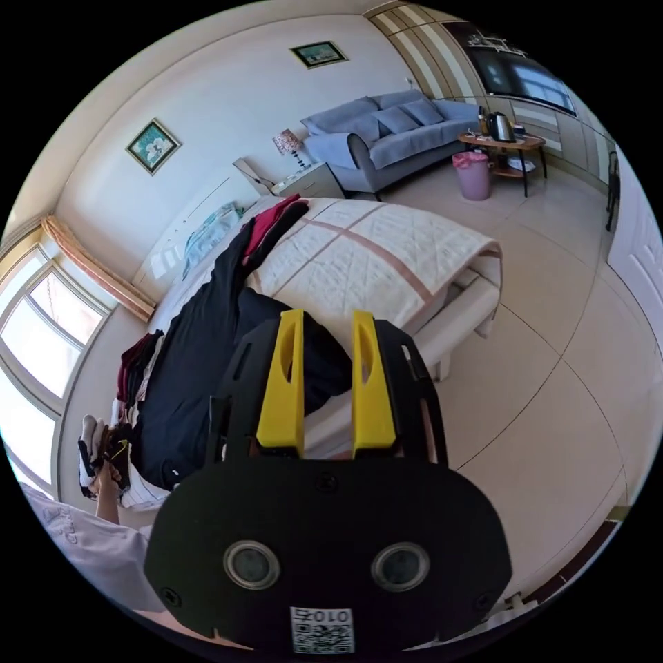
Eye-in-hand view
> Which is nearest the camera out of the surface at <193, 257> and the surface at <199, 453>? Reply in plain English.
Between the surface at <199, 453> and the surface at <193, 257>, the nearer to the camera turns out to be the surface at <199, 453>.
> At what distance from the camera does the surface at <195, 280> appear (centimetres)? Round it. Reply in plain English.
Measured from the camera, the surface at <195, 280> is 110 cm away.
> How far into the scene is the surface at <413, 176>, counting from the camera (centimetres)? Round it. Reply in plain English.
From where the picture was taken, the surface at <413, 176> is about 159 cm away.
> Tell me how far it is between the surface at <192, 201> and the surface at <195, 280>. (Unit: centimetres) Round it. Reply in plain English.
Measured in 3D, the distance from the surface at <192, 201> to the surface at <195, 280> is 150 cm.
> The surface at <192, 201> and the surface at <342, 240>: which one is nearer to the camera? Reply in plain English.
Of the two, the surface at <192, 201> and the surface at <342, 240>, the one nearest the camera is the surface at <342, 240>.
